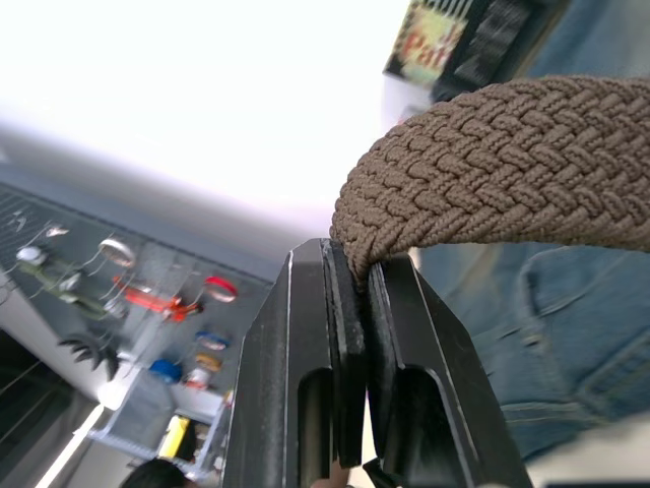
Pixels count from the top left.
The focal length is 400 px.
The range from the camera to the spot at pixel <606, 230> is 67 mm.
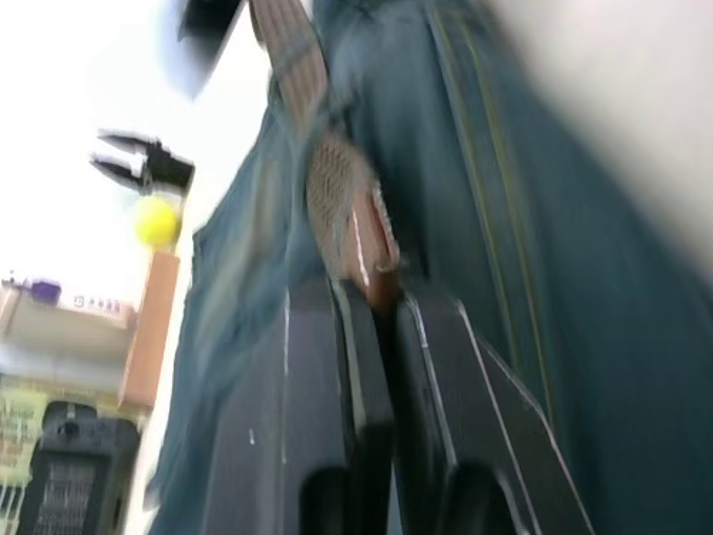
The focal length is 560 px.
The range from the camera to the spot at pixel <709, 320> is 97 mm.
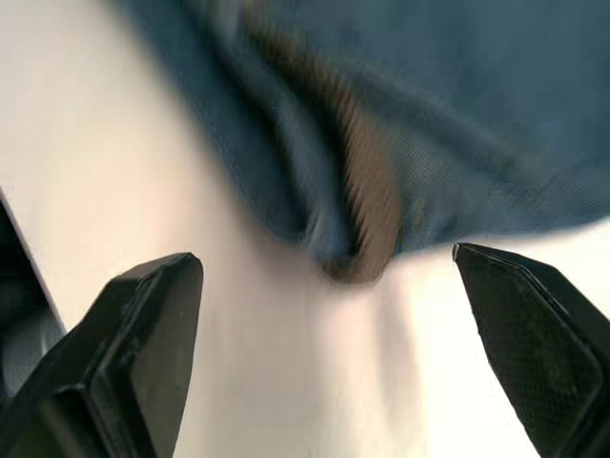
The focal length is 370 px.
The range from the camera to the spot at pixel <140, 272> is 77 mm.
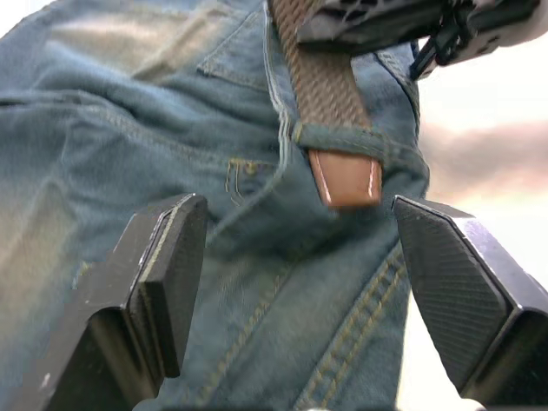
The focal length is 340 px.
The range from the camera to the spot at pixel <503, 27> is 163 mm.
